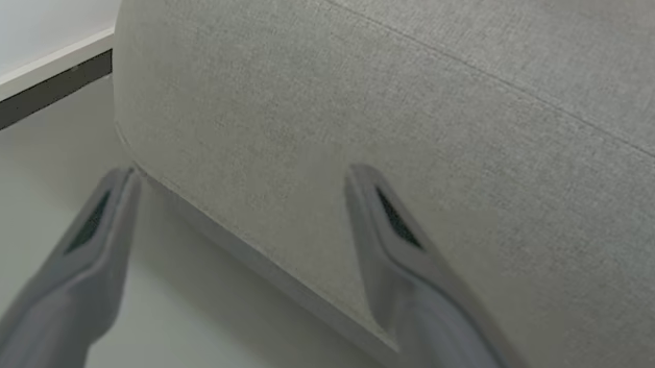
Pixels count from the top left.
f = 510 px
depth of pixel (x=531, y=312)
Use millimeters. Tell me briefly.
Pixel (x=531, y=312) appears at a camera distance of 326 mm.
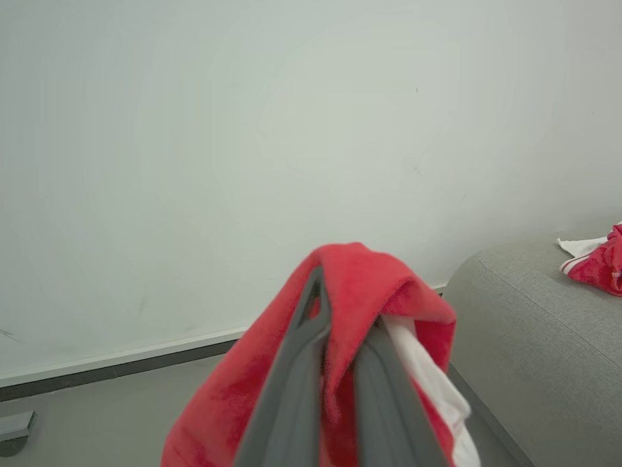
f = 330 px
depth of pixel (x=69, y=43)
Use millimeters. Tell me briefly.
Pixel (x=69, y=43) appears at a camera distance of 506 mm.
